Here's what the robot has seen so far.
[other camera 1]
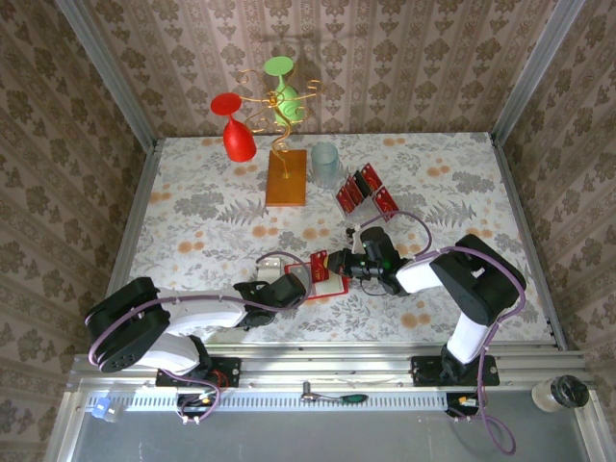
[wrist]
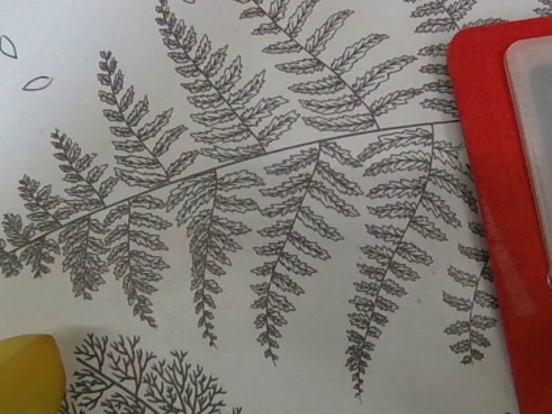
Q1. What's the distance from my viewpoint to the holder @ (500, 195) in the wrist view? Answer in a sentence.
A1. The distance between the lens and the holder @ (500, 195) in the wrist view is 10.0 centimetres.

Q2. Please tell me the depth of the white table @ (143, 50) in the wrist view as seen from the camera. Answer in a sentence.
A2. The camera is separated from the white table @ (143, 50) in the wrist view by 11.6 centimetres.

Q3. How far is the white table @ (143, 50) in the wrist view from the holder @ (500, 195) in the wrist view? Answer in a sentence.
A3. The actual distance between the white table @ (143, 50) in the wrist view and the holder @ (500, 195) in the wrist view is close to 8.4 centimetres.

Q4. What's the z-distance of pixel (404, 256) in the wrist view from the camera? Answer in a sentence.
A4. The estimated depth of pixel (404, 256) in the wrist view from the camera is 10.4 centimetres.

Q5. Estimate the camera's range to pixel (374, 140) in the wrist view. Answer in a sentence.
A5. Measured from the camera, pixel (374, 140) in the wrist view is 10.8 centimetres away.

